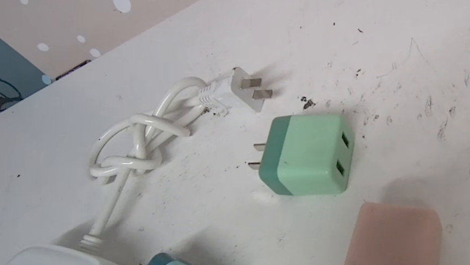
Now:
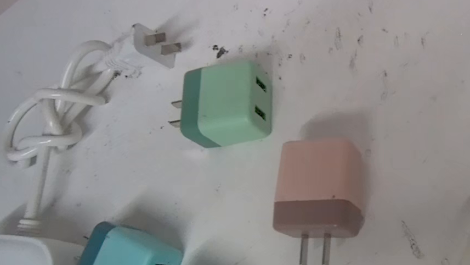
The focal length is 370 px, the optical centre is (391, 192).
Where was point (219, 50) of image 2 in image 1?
[306, 102]
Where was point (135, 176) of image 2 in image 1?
[202, 210]
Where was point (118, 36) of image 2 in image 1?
[216, 76]
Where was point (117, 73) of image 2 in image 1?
[206, 110]
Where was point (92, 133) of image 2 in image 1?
[171, 162]
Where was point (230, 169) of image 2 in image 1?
[298, 220]
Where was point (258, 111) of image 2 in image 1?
[339, 166]
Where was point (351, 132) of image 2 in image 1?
[433, 203]
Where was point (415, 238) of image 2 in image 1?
out of view
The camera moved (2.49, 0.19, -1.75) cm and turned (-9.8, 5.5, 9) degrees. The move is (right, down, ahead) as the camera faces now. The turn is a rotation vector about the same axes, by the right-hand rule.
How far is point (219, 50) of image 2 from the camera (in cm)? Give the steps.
Match in image 1: (306, 102)
Lens distortion: small, but non-square pixels can throw off triangulation
Depth ≈ 25.8 cm
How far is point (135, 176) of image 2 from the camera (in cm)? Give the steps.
Match in image 1: (202, 210)
Lens distortion: small
Corrected for the turn = (202, 210) rotated by (9.8, -5.5, -9) degrees = (155, 180)
Shift in x = 155 - 135 = 20 px
Pixels from centre = 155 - 391 = -236 px
Depth = (focal length × move right - pixels from centre × move ahead) / shift = (370 × 2.49 - (-236) × (-1.75)) / 20 = (921.3 - 413) / 20 = 508.3 / 20 = 25.4 cm
